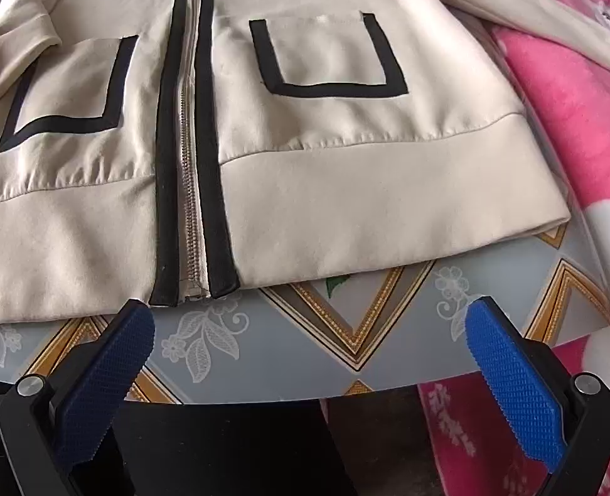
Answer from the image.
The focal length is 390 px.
The distance between the lens and the spot at (6, 288) is 176 mm.
Measured from the camera, the spot at (227, 252) is 201 mm away.
From the spot at (10, 398) to the spot at (6, 288) it is 161 mm.
